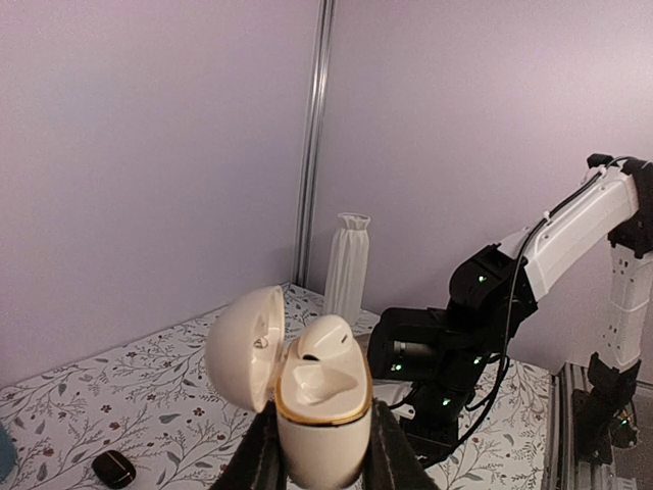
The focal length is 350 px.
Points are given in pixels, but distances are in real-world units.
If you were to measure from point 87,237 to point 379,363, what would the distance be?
475 millimetres

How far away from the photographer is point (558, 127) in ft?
1.89

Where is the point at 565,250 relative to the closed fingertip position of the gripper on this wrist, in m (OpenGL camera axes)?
(0.237, 0.042, -0.190)

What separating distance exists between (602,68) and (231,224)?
86.8 centimetres

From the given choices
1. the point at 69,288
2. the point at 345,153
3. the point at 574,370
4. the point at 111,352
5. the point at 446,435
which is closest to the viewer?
the point at 446,435

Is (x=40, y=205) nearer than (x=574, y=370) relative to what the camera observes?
Yes

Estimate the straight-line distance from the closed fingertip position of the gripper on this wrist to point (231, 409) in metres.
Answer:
0.44

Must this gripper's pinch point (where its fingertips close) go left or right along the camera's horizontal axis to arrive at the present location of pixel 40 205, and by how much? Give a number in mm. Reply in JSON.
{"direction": "left", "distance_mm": 414}

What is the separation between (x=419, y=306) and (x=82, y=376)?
0.73 m

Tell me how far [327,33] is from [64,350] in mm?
930

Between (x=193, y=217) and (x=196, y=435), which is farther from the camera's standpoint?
(x=193, y=217)

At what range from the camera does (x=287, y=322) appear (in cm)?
74.0

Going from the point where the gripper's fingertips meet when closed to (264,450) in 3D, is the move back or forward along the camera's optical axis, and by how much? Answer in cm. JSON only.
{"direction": "back", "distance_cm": 2.5}

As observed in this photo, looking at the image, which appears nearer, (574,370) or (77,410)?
(77,410)

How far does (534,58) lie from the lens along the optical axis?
569mm

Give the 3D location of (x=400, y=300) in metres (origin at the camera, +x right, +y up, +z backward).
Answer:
(0.191, -0.149, -0.839)

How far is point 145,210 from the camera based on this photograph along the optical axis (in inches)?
21.88

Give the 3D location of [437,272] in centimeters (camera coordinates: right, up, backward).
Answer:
(26.4, -7.4, -77.6)

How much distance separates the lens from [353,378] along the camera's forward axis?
0.251ft

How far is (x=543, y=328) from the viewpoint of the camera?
0.65 meters

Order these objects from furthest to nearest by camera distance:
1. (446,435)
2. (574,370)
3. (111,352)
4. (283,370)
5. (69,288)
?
(574,370) → (111,352) → (69,288) → (446,435) → (283,370)

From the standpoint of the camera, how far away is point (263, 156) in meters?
0.77

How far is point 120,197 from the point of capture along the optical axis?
19.98 inches

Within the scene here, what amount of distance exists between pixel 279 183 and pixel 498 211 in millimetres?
515

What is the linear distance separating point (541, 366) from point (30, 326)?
1.01 metres

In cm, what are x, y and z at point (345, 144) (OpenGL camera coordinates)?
(5.6, 24.1, -85.5)

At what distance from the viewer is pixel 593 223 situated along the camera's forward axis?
281 millimetres
